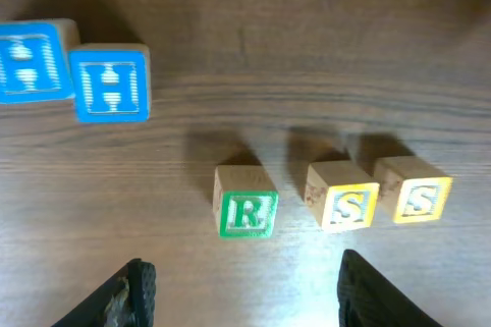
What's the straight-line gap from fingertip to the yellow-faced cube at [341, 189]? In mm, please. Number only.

110

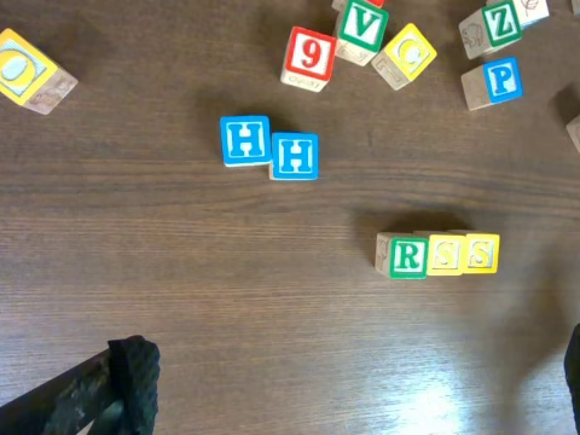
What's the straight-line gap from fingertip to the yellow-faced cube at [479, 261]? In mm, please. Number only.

233

